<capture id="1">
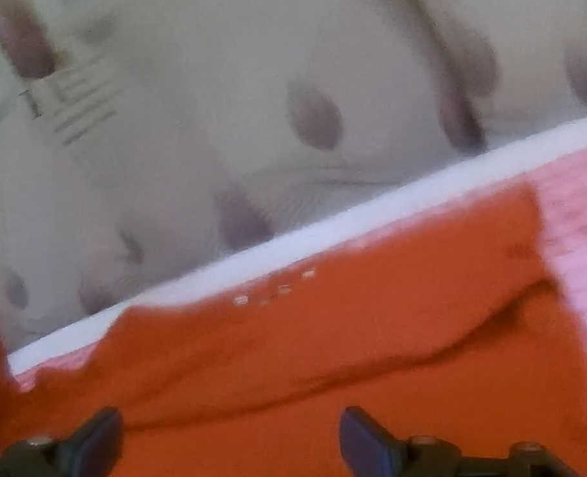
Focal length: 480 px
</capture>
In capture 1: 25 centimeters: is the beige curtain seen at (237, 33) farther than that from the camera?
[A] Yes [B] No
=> [A]
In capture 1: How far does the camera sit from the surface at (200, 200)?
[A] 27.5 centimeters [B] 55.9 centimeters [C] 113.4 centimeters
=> [B]
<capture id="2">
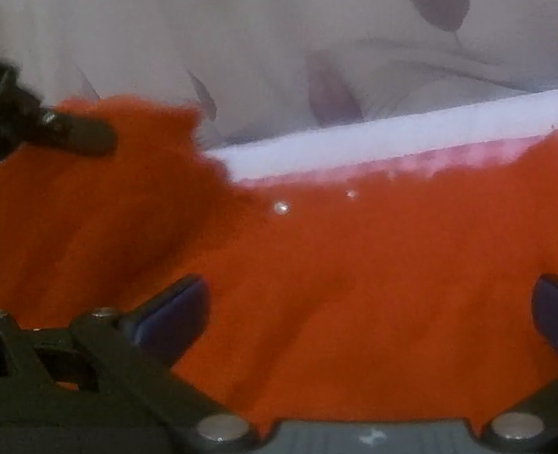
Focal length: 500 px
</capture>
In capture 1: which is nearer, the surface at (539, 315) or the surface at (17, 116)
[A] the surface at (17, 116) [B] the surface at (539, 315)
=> [B]
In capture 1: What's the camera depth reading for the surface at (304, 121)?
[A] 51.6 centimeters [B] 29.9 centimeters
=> [A]
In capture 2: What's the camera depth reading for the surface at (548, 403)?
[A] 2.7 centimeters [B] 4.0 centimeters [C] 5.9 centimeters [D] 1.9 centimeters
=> [C]
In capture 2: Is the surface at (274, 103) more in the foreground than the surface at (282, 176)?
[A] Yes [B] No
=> [B]
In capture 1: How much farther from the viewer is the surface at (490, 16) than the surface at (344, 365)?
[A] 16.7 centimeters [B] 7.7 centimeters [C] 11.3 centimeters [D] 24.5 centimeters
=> [A]
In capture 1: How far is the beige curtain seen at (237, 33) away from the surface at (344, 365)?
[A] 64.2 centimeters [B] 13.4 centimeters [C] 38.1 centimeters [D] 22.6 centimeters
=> [C]
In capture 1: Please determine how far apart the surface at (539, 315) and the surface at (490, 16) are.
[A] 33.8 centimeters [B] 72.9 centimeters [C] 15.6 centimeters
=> [A]
